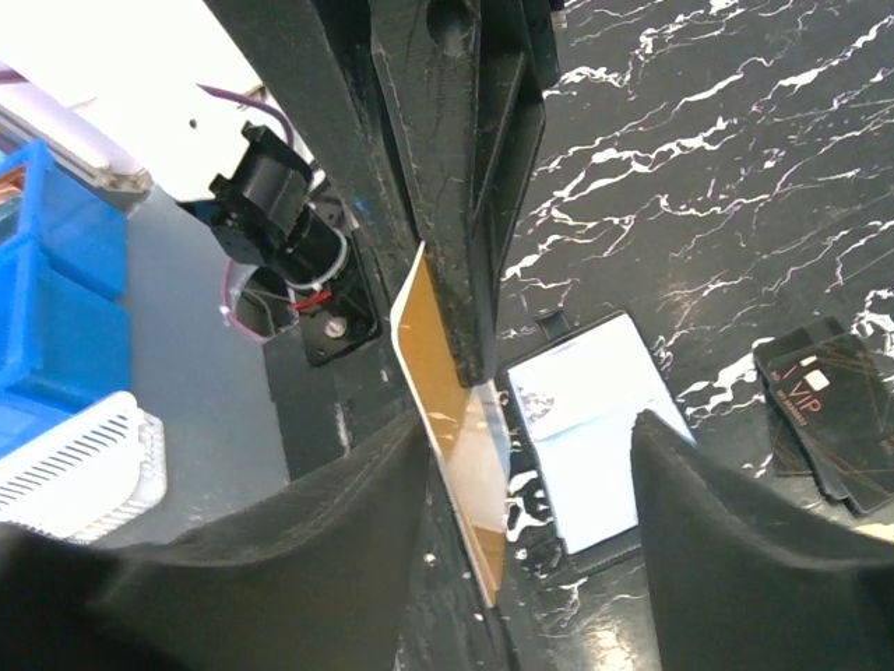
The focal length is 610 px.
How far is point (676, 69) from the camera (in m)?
0.518
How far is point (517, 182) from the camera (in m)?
0.161
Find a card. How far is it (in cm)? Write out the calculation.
Location: (858, 429)
Edge pixels: (806, 452), (888, 392)
Apparent size = sqrt((888 - 806)**2 + (452 - 392)**2) = 102 px
Real size ~ 5.7 cm
Depth = focal length * real size / apparent size = 610 * 5.7 / 102 = 34.1 cm
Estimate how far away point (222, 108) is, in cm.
41.0
